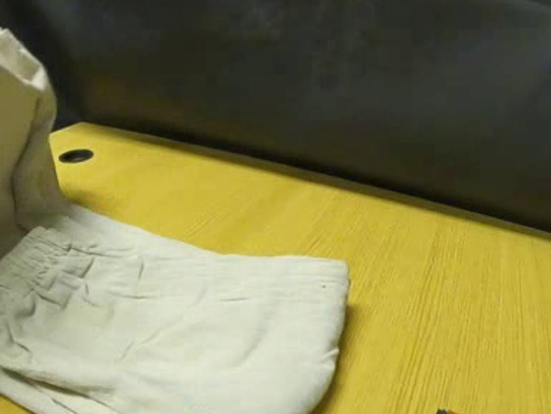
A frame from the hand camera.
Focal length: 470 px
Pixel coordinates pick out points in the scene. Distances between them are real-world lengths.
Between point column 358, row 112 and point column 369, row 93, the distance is 3 cm.
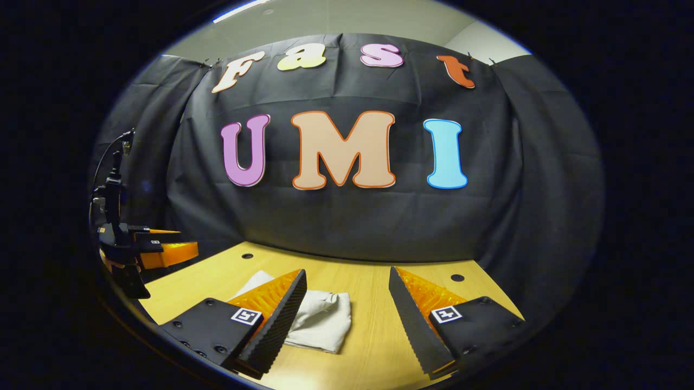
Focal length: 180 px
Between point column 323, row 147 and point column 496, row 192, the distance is 59 cm.
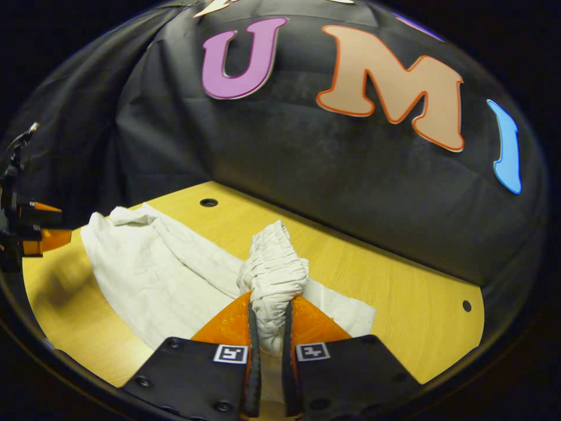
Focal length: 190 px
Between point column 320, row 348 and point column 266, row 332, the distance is 6 cm.
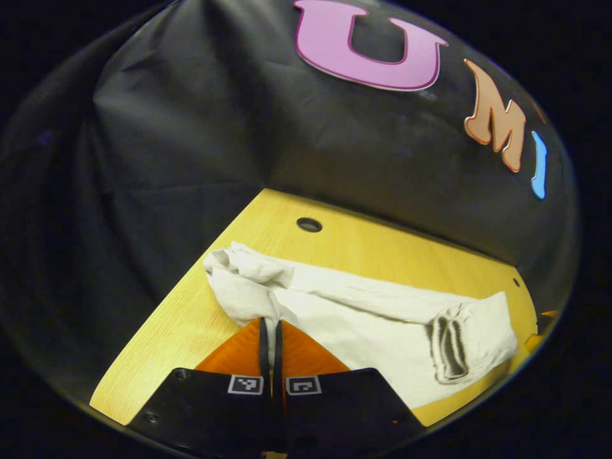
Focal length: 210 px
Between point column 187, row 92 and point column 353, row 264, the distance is 50 cm.
